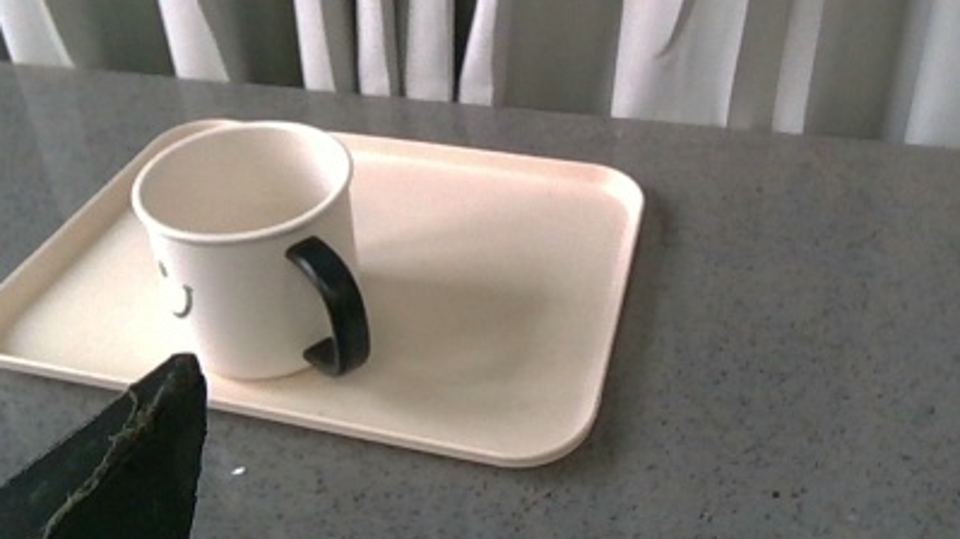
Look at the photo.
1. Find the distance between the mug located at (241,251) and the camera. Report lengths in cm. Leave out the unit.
38.3
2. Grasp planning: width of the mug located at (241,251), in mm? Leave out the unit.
80
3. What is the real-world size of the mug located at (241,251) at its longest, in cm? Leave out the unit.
11.9
